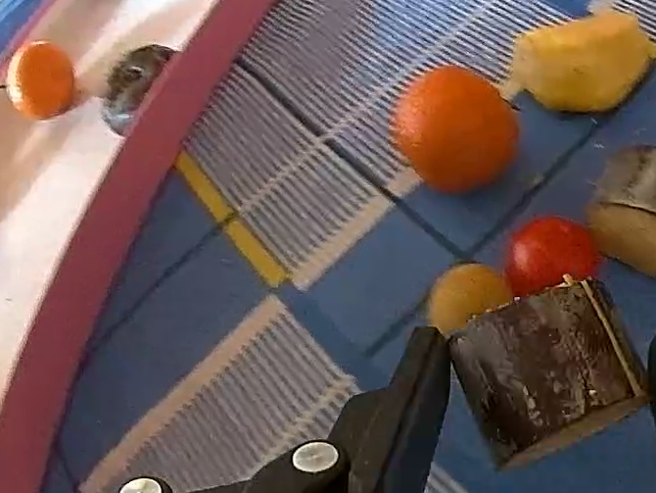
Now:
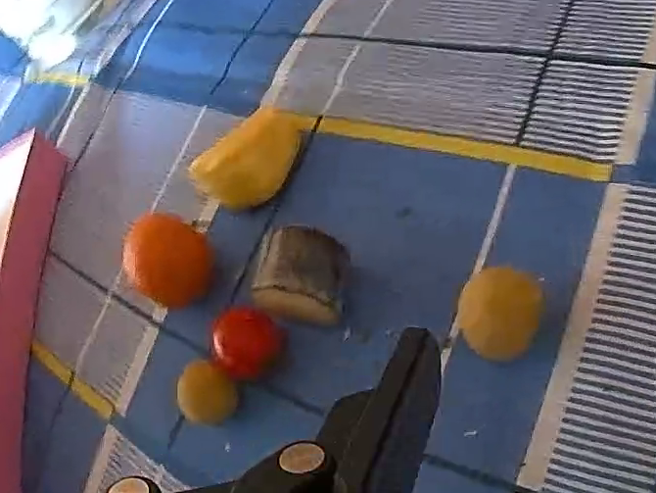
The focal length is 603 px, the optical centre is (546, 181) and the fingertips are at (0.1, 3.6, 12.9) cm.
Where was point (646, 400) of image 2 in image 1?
out of view
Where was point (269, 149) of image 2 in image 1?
[621, 58]
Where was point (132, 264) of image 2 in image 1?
[411, 112]
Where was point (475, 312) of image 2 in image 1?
out of view
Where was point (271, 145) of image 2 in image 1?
[624, 54]
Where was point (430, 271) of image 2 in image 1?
out of view
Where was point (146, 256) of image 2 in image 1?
[438, 110]
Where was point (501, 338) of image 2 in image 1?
out of view
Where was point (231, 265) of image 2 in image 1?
[525, 166]
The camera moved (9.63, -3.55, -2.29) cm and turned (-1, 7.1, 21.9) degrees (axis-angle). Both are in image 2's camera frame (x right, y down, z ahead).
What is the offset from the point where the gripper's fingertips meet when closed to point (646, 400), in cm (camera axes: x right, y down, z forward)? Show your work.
Match in image 1: out of view, so can't triangulate
Depth: about 16.8 cm
Right of the camera: about 2.9 cm
Down from the camera: about 6.4 cm
Offset = (right, down, depth) - fingertips = (2.9, 6.4, 16.8) - (0.1, 3.6, 12.9) = (2.8, 2.8, 3.9) cm
Would closing now pinch that exact spot? no
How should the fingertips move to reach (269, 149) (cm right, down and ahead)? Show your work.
Match in image 1: (621, 58)
Lens distortion: too large to triangulate
Depth: about 22.8 cm
Right of the camera: about -11.3 cm
Down from the camera: about -1.3 cm
Offset = (right, down, depth) - fingertips = (-11.3, -1.3, 22.8) - (0.1, 3.6, 12.9) = (-11.4, -4.9, 9.9) cm
Would closing now pinch that exact spot? no
